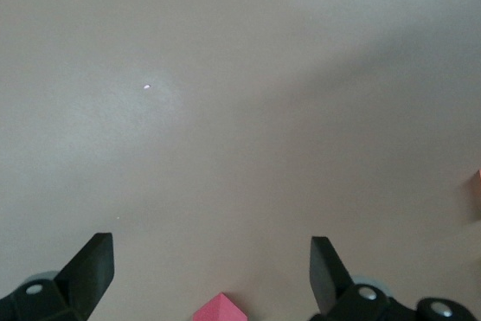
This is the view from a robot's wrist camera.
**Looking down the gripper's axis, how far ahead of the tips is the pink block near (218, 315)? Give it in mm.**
285

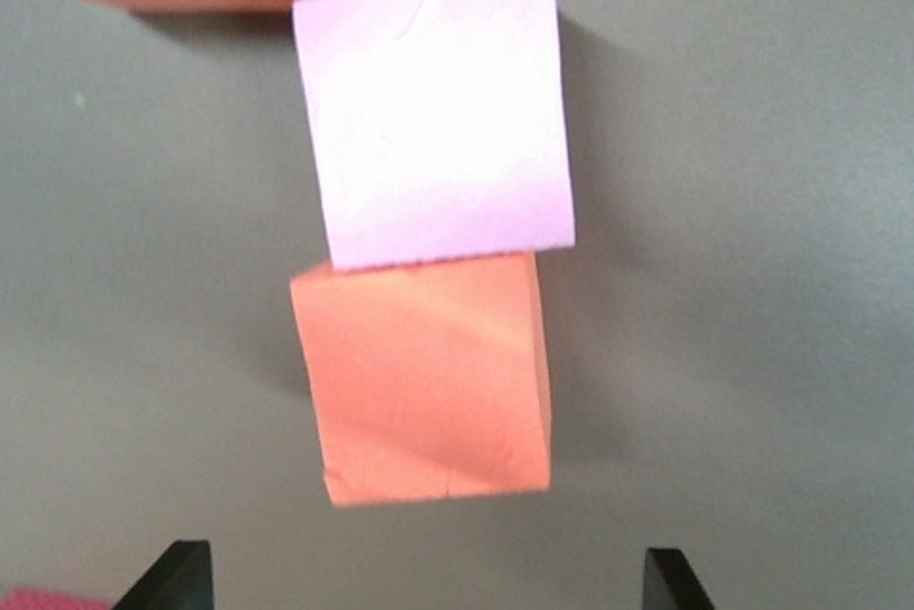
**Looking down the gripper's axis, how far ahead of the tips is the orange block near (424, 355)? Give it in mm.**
23

